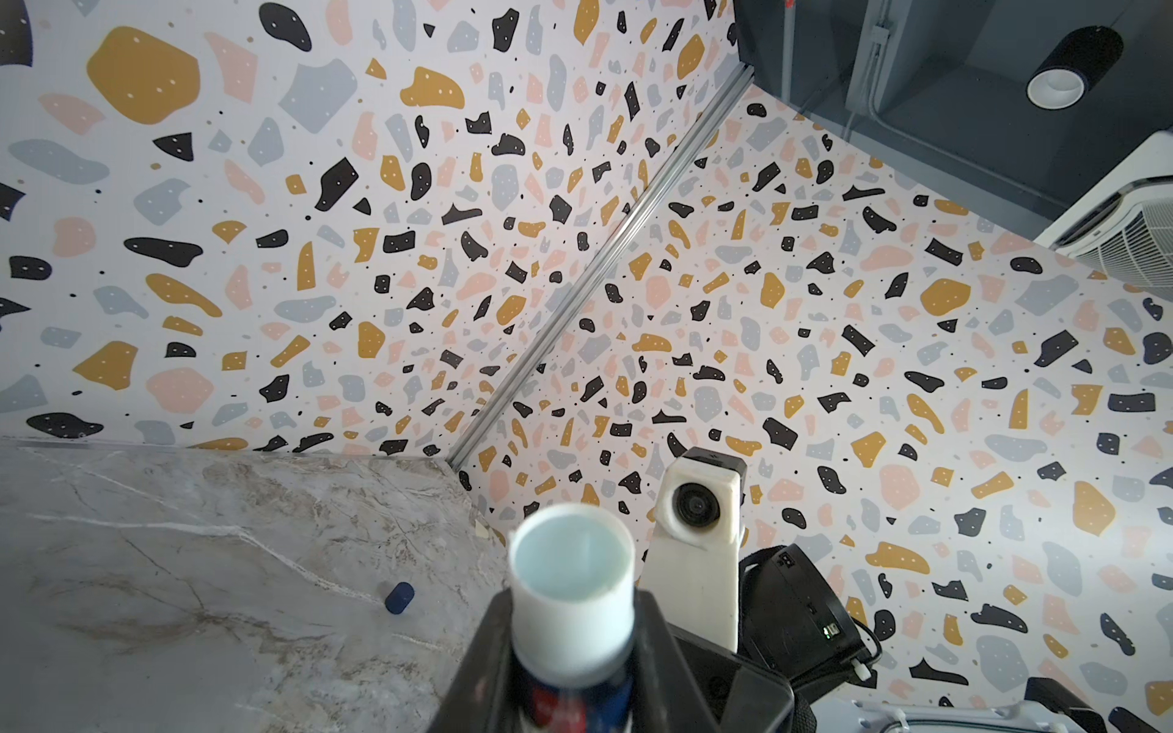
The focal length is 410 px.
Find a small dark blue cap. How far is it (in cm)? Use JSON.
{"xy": [401, 594], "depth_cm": 50.3}
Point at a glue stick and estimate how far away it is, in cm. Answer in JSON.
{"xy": [572, 548], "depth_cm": 7.7}
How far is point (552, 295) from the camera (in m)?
0.814
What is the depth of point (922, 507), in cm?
60.9
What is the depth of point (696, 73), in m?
0.718
